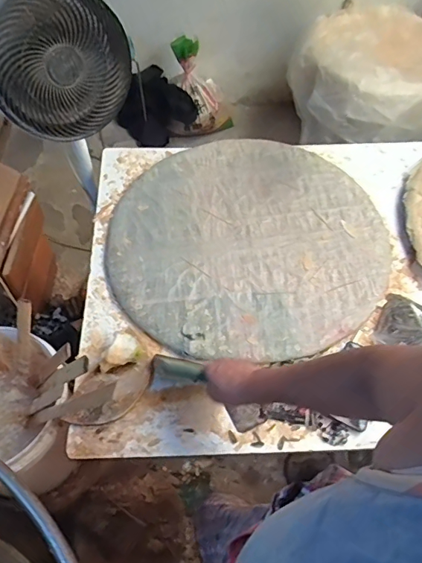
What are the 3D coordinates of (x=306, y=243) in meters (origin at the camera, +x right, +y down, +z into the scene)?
(0.208, -0.084, 0.984)

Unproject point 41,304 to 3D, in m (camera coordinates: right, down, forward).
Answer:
(-0.593, 0.082, 1.554)

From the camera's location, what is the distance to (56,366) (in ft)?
2.804

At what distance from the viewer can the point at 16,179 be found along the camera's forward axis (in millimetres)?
1373

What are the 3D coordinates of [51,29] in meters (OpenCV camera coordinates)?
(-0.292, -0.462, 0.813)

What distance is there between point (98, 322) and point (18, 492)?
0.379m

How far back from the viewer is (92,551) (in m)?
1.029

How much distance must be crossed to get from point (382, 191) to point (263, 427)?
662 millimetres

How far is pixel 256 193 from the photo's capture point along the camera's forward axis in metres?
1.086

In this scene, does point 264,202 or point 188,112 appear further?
point 188,112

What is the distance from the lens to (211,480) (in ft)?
4.489

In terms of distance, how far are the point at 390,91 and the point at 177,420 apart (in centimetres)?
136.6

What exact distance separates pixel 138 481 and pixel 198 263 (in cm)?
59.2

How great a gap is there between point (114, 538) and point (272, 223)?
821mm

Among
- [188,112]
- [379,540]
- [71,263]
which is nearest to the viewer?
[379,540]

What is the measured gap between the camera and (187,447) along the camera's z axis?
30.31 inches

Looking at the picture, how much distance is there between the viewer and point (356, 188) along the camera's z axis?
3.640ft

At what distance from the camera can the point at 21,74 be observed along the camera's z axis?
2.695 feet

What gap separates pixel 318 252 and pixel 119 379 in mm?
497

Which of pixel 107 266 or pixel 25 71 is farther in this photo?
pixel 107 266

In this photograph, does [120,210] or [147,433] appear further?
[120,210]

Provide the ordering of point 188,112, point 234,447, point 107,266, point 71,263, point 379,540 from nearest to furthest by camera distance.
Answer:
point 379,540 → point 234,447 → point 107,266 → point 71,263 → point 188,112

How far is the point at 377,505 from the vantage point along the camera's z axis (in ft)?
0.884
